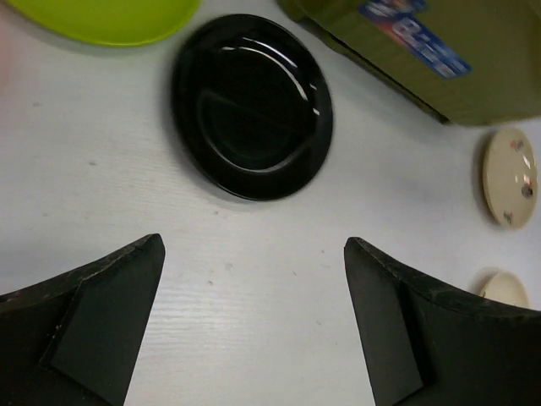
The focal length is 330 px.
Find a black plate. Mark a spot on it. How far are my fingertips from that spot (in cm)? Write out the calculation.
Where the fingertips would meet: at (252, 243), depth ≈ 14.9 cm
Black plate: at (252, 107), depth ≈ 27.8 cm
Ahead = object depth - fingertip depth = 27.8 - 14.9 = 12.9 cm
Right of the fingertips ≈ -0.5 cm
Down from the fingertips ≈ -9.9 cm
Total distance = √(ahead² + right² + down²) = √(12.9² + (-0.5)² + (-9.9)²) = 16.3 cm
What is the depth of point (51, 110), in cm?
21.2
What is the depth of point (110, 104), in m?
0.23
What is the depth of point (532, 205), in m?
0.51
